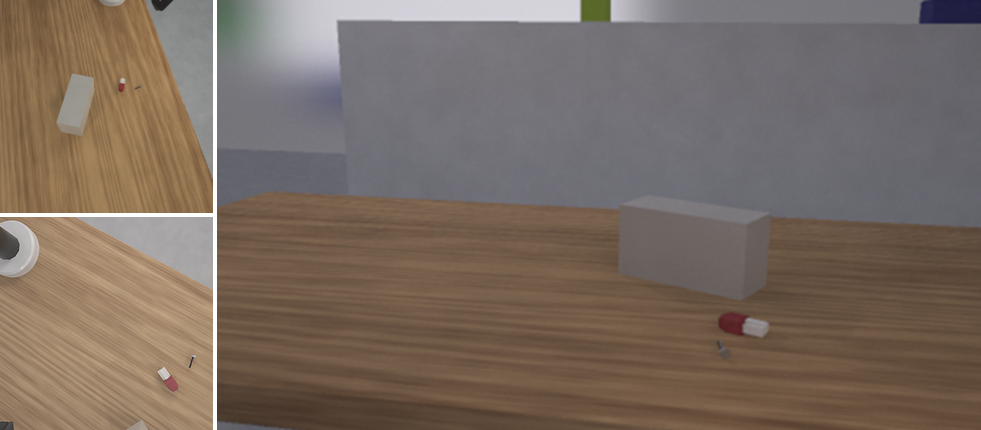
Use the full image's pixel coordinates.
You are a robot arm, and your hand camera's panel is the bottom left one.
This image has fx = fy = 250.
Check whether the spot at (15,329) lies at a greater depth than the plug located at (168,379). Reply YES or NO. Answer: YES.
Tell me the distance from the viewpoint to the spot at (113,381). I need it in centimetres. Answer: I'd say 37.7 centimetres.
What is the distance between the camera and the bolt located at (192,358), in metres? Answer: 0.353 metres, roughly.
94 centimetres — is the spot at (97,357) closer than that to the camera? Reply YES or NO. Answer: YES.
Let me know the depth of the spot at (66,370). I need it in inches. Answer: Approximately 15.5 inches.
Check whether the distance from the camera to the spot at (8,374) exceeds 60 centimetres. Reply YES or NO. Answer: NO.
